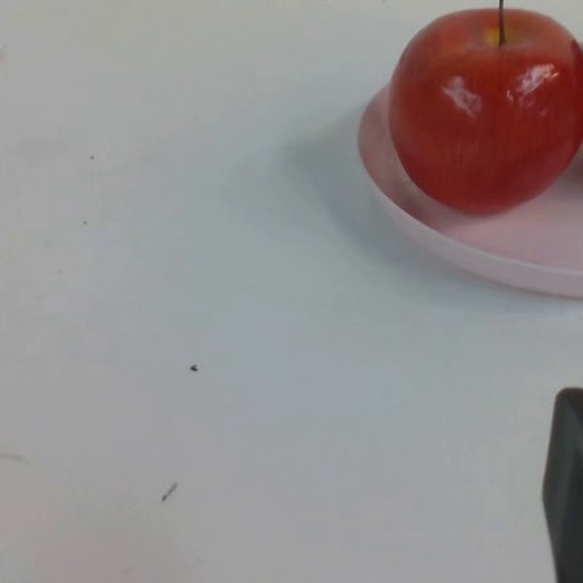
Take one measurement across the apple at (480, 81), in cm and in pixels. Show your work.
Actual span ~ 8.0 cm
Opposite edges: (451, 15), (531, 198)
Apparent span = sqrt((531 - 451)**2 + (198 - 15)**2) = 200 px
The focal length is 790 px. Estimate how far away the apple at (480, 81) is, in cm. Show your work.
Depth = focal length * actual span / apparent span = 790 * 8.0 / 200 = 31.6 cm
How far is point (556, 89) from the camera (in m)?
0.293
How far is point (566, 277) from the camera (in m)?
0.292
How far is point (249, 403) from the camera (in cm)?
27.5
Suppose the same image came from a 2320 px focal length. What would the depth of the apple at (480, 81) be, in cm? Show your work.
Depth = focal length * actual span / apparent span = 2320 * 8.0 / 200 = 92.8 cm
